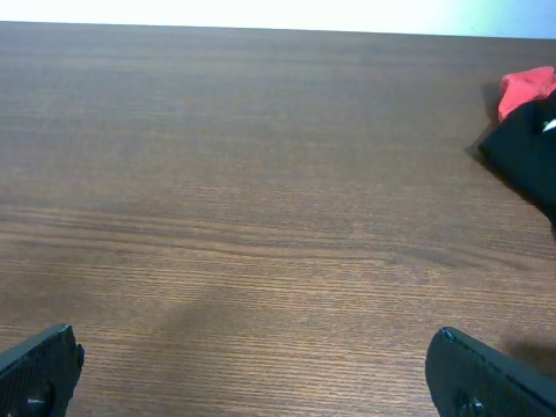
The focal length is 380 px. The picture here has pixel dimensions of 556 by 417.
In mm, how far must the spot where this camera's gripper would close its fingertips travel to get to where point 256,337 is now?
144

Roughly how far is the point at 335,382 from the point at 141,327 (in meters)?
0.121

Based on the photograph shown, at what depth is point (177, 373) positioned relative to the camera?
0.213 meters

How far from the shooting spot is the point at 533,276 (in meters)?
0.279

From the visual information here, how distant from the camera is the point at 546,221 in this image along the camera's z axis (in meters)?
0.318

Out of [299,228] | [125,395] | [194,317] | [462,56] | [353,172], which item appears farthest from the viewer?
[462,56]

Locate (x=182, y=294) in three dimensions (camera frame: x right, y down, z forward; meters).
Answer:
(-0.064, 0.058, 0.248)

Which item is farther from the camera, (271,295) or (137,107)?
(137,107)

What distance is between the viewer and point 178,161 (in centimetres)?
34.1

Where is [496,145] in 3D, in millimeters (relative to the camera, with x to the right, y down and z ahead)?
(204, -59, 364)

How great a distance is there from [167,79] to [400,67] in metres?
0.296

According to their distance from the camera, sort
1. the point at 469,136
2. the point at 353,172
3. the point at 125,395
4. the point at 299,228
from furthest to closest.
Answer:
the point at 469,136, the point at 353,172, the point at 299,228, the point at 125,395

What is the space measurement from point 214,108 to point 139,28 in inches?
9.83

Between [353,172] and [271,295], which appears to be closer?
[271,295]

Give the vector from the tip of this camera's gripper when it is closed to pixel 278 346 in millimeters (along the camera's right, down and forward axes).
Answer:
(7, 49, 134)

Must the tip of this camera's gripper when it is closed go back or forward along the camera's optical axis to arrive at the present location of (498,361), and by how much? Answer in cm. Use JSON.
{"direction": "back", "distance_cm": 2.0}

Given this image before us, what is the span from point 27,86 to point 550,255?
0.542 metres

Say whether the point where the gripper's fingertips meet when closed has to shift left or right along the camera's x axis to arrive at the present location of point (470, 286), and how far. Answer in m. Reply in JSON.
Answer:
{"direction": "right", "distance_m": 0.140}

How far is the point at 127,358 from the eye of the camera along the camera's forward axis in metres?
0.216

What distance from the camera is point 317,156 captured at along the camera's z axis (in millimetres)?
358

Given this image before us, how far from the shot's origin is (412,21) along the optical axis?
22.19 inches

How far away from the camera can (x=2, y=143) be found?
13.60 inches

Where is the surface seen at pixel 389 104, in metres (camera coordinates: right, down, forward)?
(0.125, -0.116, 0.430)

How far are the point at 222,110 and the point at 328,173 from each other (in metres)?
0.141

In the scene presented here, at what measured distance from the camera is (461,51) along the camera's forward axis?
0.537 meters

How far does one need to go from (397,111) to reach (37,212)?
368 mm
